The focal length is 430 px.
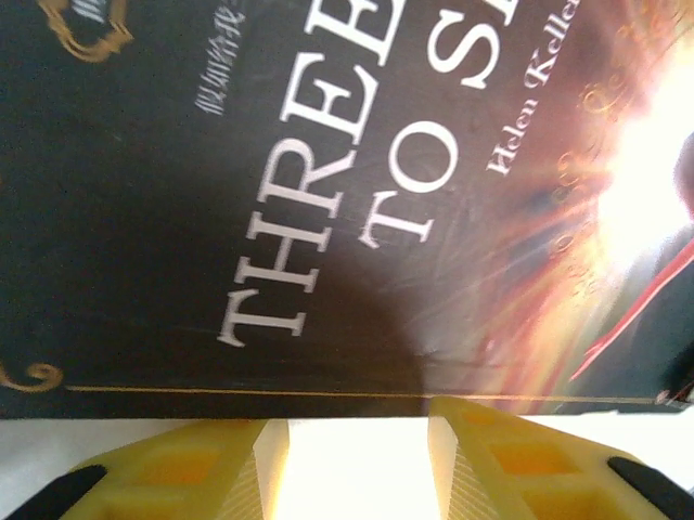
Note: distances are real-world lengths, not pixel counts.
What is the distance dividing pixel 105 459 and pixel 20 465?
0.02m

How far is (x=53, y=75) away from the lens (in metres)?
0.05

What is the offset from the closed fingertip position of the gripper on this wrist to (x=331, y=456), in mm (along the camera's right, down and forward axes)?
(-5, 11, 5)

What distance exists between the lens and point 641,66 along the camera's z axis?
82mm

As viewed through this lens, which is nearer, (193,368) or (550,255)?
(193,368)

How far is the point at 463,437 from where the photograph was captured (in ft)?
0.23

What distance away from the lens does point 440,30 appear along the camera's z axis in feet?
0.21

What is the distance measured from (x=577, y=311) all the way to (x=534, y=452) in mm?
45

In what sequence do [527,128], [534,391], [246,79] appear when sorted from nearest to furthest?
[246,79], [527,128], [534,391]

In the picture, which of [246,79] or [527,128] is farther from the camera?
[527,128]

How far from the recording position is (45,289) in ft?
0.18

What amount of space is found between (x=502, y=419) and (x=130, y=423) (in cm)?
6.7

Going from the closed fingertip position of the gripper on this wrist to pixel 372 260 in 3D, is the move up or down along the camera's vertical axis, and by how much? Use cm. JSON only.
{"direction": "up", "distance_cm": 3.5}

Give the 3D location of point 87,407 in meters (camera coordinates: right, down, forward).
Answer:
(-0.040, 0.023, 0.064)

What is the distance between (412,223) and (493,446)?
0.04m

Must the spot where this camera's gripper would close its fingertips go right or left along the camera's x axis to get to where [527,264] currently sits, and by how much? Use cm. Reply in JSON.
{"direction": "right", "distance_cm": 3.7}

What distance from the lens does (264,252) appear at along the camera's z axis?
6.5cm

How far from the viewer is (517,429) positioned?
7.4 cm

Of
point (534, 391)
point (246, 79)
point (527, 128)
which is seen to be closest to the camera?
point (246, 79)

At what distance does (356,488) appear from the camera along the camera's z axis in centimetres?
10.6

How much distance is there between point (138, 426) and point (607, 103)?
0.348 feet

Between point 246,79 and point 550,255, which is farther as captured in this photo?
point 550,255

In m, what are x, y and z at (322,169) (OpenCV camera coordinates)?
(-0.004, -0.013, 0.064)

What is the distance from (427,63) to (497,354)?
0.07m

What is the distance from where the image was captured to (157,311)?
63mm

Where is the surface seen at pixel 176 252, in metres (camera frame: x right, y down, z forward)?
(-0.024, -0.001, 0.060)

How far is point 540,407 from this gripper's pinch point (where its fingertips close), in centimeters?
5.4
